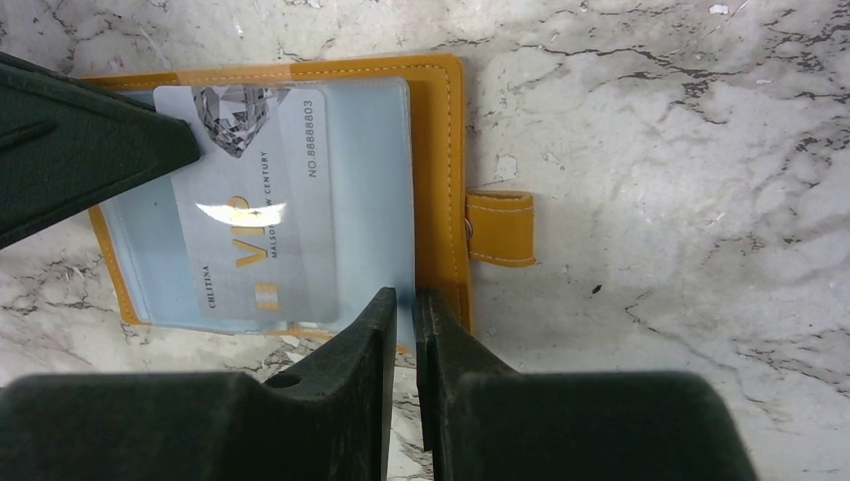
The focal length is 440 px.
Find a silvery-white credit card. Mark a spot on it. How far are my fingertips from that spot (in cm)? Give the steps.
Where the fingertips would meet: pixel (408, 297), depth ≈ 14.9 cm
Silvery-white credit card: pixel (252, 192), depth ≈ 15.0 cm
Ahead = object depth - fingertip depth = 15.0 - 14.9 = 0.1 cm
Right of the fingertips ≈ -5.4 cm
Down from the fingertips ≈ -3.6 cm
Total distance = √(ahead² + right² + down²) = √(0.1² + (-5.4)² + (-3.6)²) = 6.5 cm
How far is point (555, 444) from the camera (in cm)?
3.0
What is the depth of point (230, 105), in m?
0.139
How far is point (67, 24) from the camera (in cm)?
16.0
